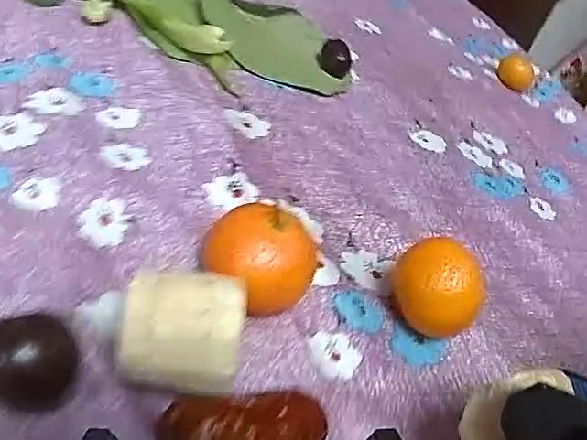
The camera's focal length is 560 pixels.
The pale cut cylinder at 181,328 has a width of 0.029 meters.
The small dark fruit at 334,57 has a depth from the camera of 0.310 meters.
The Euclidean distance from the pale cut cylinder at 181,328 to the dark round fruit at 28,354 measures 0.039 meters.
